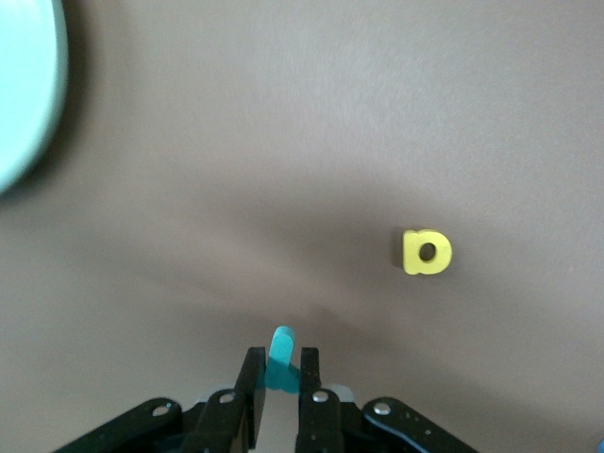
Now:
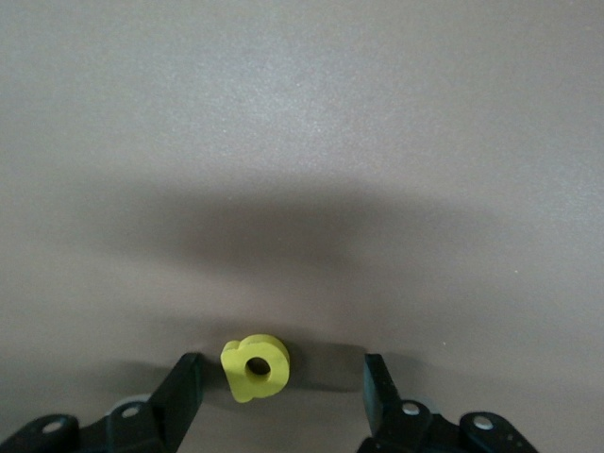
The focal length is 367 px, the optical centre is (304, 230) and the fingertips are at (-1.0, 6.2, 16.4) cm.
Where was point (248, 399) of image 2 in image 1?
[415, 273]
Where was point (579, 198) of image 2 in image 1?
out of view
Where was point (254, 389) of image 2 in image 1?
[421, 267]
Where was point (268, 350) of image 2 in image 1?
[438, 239]
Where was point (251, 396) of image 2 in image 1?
[417, 271]
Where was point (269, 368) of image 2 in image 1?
[436, 253]
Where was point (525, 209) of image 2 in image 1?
out of view
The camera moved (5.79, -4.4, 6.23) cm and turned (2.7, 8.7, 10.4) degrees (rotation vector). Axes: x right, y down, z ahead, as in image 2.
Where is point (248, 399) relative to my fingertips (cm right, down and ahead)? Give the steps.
Same point in image 1: (415, 273)
Lens distortion: small
With the camera's turn undone = (415, 273) rotated by (-2.7, -8.7, -10.4) degrees = (364, 274)
Parallax in y = 274 - 399 = -125 px
Pixels from centre = 274 - 230 = 44 px
Depth = (focal length · move down - pixels from centre · move ahead) / parallax = (367 · (-4.4) - 44 · 6.23) / (-125) = (-1614.8 - 274.12) / (-125) = -1888.92 / (-125) = 15.1 cm
Right of the camera = (x - centre x) · depth / focal length = (248 - 304) · 15.1 / 367 = -2.3 cm
Down from the camera = (y - centre y) · depth / focal length = (399 - 230) · 15.1 / 367 = 7.0 cm
Offset = (right, down, depth) - fingertips = (-2.3, 7.0, 15.1) - (-1.0, 6.2, 16.4) = (-1.3, 0.8, -1.3) cm
Between the fingers? yes
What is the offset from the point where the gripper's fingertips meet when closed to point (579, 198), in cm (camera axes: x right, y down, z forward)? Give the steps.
Same point in image 1: out of view, so can't triangulate
Depth by eye ≈ 14.8 cm
Right of the camera = (x - centre x) · depth / focal length = (579 - 304) · 14.8 / 367 = 11.1 cm
Down from the camera = (y - centre y) · depth / focal length = (198 - 230) · 14.8 / 367 = -1.3 cm
Offset = (right, down, depth) - fingertips = (11.1, -1.3, 14.8) - (-1.0, 6.2, 16.4) = (12.1, -7.5, -1.6) cm
Between the fingers? no
